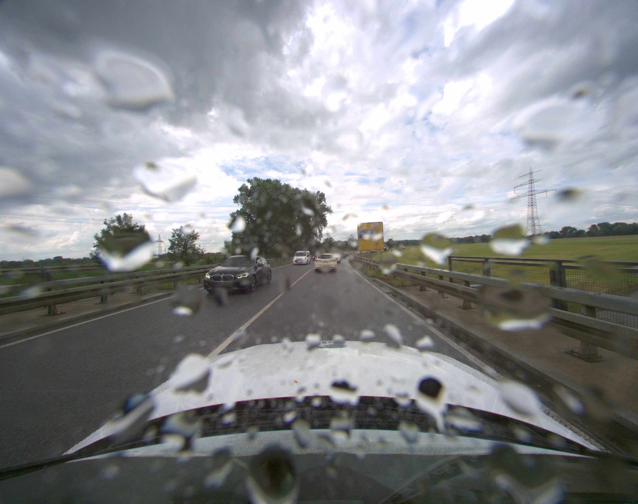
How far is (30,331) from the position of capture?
4763mm

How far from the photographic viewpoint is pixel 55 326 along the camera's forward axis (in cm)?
514

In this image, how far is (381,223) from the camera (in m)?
38.2

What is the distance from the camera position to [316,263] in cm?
1799

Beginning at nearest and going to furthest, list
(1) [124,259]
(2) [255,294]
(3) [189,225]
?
(2) [255,294], (1) [124,259], (3) [189,225]

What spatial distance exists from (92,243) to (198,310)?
110 ft

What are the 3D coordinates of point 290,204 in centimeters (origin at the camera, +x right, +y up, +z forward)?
(-1048, 1425, 7508)

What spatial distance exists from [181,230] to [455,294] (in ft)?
155

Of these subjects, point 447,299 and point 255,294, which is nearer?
point 447,299

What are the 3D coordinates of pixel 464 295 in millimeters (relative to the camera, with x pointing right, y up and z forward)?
(3111, -981, 5254)

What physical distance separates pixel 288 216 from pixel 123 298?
2535 inches

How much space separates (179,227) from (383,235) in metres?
37.0

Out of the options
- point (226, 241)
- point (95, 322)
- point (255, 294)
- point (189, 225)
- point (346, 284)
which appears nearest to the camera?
point (95, 322)

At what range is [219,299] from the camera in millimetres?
9094

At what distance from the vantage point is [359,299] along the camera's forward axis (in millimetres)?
7664

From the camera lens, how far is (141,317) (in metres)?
5.68

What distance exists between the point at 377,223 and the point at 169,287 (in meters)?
32.1

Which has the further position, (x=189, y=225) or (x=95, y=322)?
(x=189, y=225)

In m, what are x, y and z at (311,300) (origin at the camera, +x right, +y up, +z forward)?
(-0.38, -1.55, 7.60)

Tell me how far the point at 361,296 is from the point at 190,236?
4318 centimetres

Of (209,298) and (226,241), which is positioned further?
(226,241)

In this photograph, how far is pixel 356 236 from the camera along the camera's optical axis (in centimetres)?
3867

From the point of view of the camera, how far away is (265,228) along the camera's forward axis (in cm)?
7249
